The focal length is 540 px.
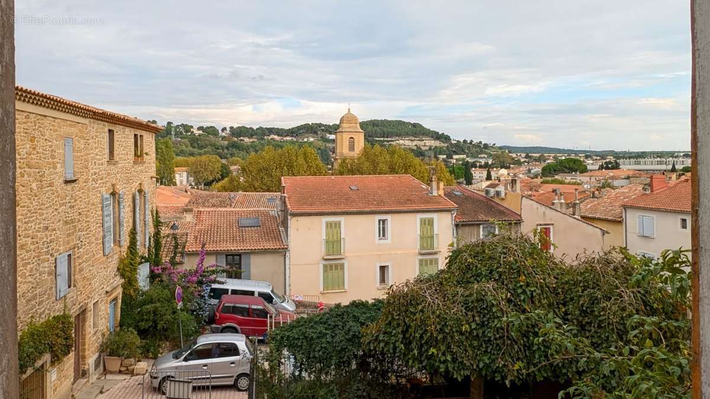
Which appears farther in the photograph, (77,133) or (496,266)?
(77,133)

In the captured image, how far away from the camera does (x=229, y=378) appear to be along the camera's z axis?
1278 centimetres

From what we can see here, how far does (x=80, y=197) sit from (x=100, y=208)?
1.59m

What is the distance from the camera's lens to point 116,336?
46.4 feet

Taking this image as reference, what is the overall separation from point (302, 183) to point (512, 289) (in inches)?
667

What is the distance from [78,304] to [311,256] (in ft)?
38.6

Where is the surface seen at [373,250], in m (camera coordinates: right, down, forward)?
(0.79, 2.27, 23.59)

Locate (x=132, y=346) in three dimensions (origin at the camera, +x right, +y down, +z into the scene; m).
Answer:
(-5.84, 3.88, 14.09)

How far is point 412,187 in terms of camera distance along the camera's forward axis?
84.6 feet

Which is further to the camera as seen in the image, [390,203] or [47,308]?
[390,203]

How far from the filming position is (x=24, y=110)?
937 centimetres

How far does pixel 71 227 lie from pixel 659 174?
97.5 feet

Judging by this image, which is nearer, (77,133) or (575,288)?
(575,288)

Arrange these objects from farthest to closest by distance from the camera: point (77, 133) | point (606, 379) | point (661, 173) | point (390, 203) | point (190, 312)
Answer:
1. point (661, 173)
2. point (390, 203)
3. point (190, 312)
4. point (77, 133)
5. point (606, 379)

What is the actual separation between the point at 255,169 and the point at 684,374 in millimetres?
45707

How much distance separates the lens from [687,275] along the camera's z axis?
11.4 ft

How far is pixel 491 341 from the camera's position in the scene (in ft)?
31.1

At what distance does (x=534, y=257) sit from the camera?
10344 mm

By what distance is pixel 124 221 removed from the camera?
15.6 metres

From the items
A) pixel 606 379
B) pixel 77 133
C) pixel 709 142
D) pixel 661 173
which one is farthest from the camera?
pixel 661 173

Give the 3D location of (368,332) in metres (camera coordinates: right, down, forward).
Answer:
(0.26, 2.61, 10.48)

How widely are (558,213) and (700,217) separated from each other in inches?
1016

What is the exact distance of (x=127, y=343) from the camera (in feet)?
46.3
